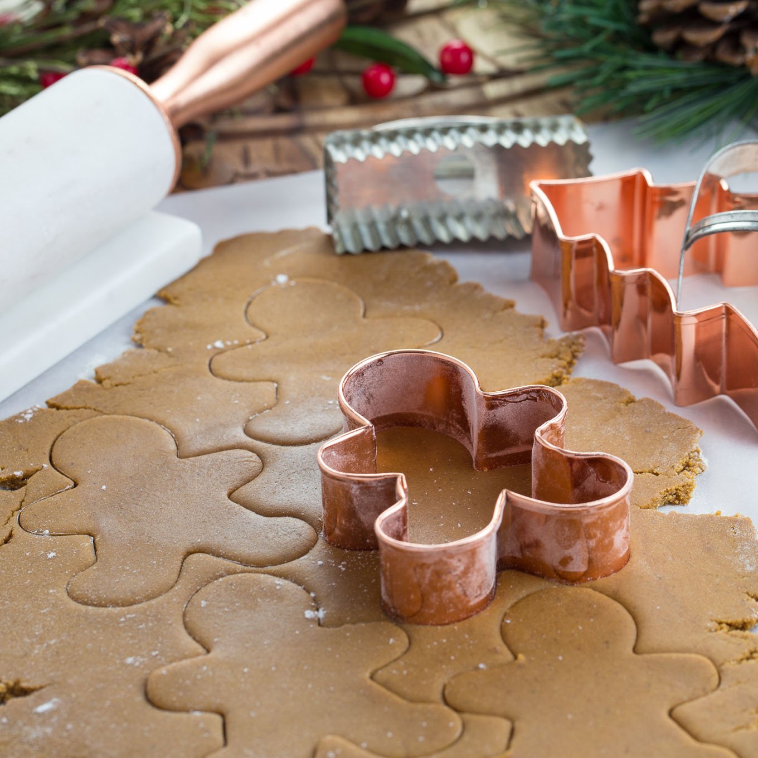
<question>How far does the metal cookie cutter at (491, 439) lie from the point of view of this shot? Measure in mm. A rough figure will do. Reply in plain English.</question>
<answer>The estimated depth of the metal cookie cutter at (491, 439) from the camera is 420mm.</answer>
<question>Ignore everything else; how wide is the metal cookie cutter at (491, 439)? Measure in mm. A rough figure will do. Reply in plain English.</question>
<answer>For the metal cookie cutter at (491, 439), the width is 80mm.</answer>
<question>Please compute the straight-line distance between the metal cookie cutter at (491, 439) and the gingerbread man shape cut in dough at (155, 509). Measure in mm. A rough figure will do. Reply in plain English.</question>
<answer>The Euclidean distance from the metal cookie cutter at (491, 439) to the gingerbread man shape cut in dough at (155, 509) measures 94mm.</answer>
